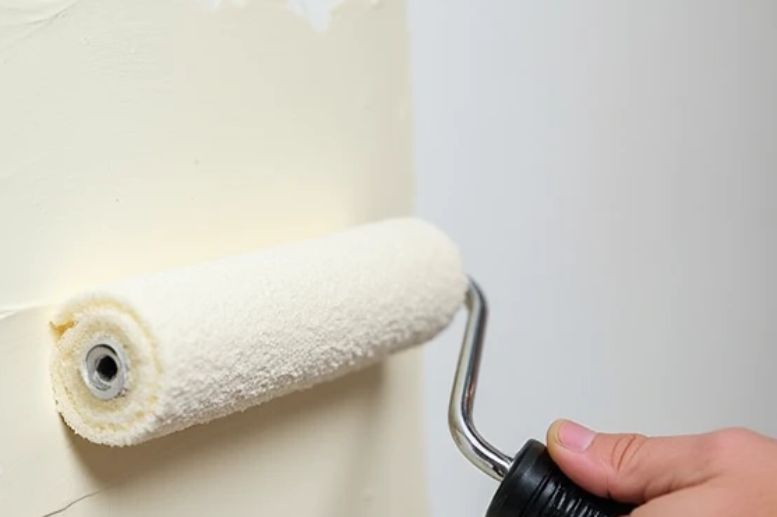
Operator: The ribbed handle grip at (546, 502) is how far from the paint roller at (290, 350)? In meters, please.
Robot: 0.109 m
